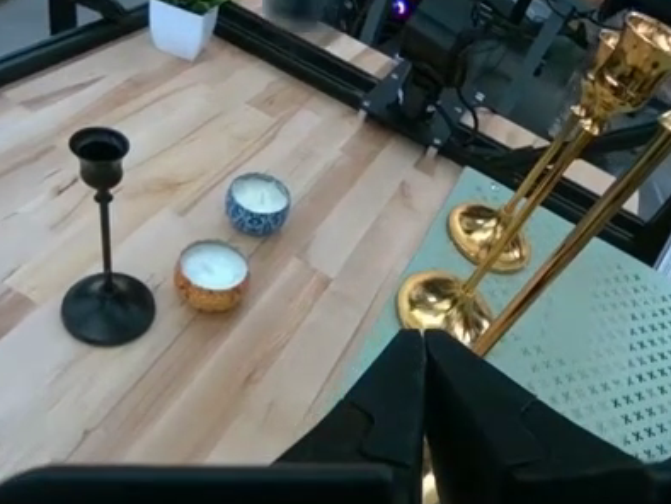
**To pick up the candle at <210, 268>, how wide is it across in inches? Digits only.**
2.4

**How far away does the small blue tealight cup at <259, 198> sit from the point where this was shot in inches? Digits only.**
22.1

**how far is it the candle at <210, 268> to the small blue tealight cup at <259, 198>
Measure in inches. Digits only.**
4.2

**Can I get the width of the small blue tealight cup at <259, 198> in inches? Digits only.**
2.4

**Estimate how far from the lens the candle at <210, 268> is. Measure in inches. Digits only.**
19.1

